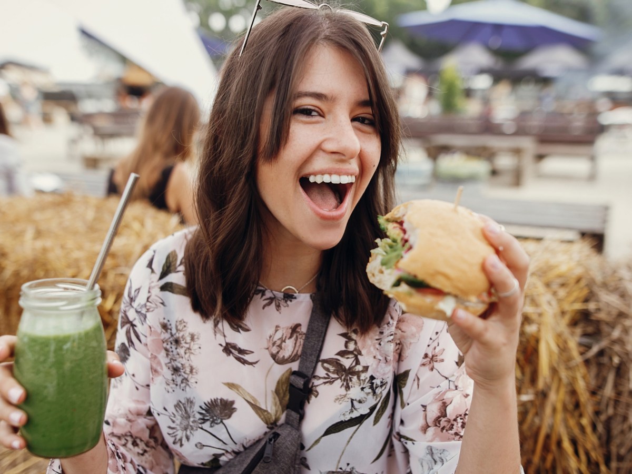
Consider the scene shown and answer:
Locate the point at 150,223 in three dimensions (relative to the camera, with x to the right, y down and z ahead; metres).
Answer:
(-1.19, -0.10, 3.52)

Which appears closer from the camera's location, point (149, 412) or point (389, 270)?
point (389, 270)

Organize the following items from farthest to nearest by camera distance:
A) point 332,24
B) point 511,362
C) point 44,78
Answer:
1. point 44,78
2. point 332,24
3. point 511,362

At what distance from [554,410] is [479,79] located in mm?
33258

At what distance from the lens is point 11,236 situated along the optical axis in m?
3.22

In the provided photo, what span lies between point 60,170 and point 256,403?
1228 centimetres

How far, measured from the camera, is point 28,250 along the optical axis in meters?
2.94

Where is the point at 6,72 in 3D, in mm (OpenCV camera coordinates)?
(-15037, -7973, 23797)

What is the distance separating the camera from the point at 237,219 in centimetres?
172

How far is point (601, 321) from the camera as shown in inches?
103

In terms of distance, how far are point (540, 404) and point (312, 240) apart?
1.70 metres

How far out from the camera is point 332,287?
69.2 inches

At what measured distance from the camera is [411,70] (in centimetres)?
2364

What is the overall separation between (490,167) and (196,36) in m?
7.79

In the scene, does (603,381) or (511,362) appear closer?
(511,362)

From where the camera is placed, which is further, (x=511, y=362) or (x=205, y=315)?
(x=205, y=315)

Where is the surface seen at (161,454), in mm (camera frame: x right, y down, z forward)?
(-576, 812, 1825)

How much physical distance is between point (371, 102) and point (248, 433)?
1166 millimetres

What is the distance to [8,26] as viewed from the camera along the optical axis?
7590 mm

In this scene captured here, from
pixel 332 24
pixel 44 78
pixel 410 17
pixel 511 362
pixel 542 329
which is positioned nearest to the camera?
pixel 511 362

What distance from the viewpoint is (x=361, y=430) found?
166 cm

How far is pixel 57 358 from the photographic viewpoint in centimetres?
116

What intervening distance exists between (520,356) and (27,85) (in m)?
27.0
